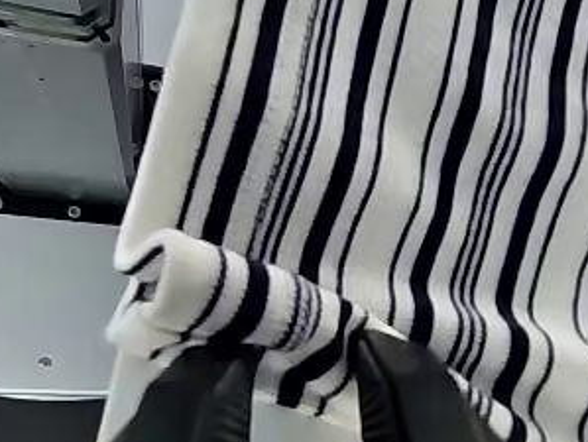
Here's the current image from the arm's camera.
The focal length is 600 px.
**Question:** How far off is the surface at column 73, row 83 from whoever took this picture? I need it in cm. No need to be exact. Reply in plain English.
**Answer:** The surface at column 73, row 83 lies at roughly 27 cm from the camera.

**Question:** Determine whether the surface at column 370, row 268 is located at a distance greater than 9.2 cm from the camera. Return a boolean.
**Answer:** True

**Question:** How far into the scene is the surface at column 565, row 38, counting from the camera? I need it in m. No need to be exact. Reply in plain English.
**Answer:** In camera coordinates, the surface at column 565, row 38 has a depth of 0.14 m.

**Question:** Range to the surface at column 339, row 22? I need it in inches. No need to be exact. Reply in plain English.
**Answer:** The surface at column 339, row 22 lies at roughly 5 in from the camera.

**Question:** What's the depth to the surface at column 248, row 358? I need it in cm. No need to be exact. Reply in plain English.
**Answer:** The surface at column 248, row 358 appears at a camera distance of 9 cm.

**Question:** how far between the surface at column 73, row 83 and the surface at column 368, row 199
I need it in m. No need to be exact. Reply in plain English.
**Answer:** Straight-line distance, the surface at column 73, row 83 to the surface at column 368, row 199: 0.19 m.

